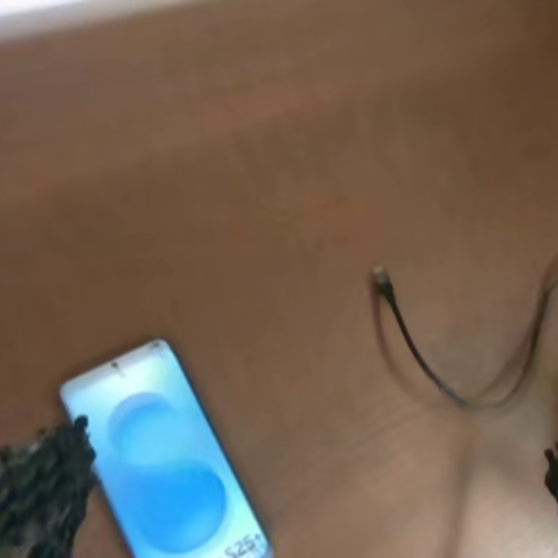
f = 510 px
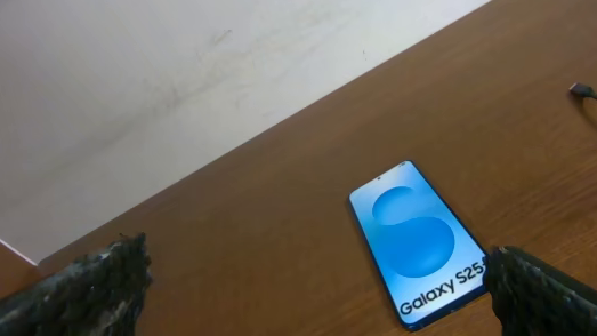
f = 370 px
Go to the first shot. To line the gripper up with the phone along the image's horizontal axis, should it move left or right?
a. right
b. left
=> b. left
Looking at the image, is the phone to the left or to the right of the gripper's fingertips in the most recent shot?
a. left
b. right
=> b. right
